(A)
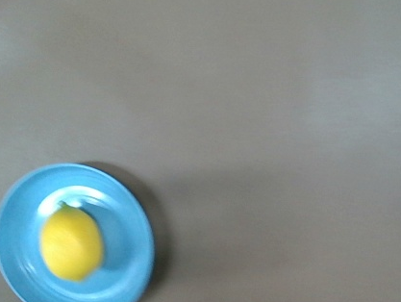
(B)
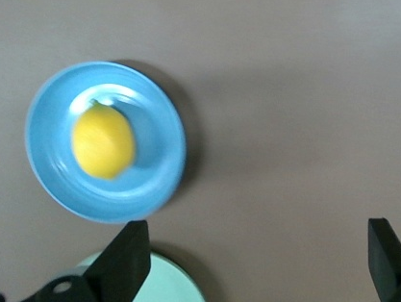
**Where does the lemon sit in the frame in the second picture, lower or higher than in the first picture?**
higher

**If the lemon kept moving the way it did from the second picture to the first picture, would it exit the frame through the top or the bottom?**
the bottom

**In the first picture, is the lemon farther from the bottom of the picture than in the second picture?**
no

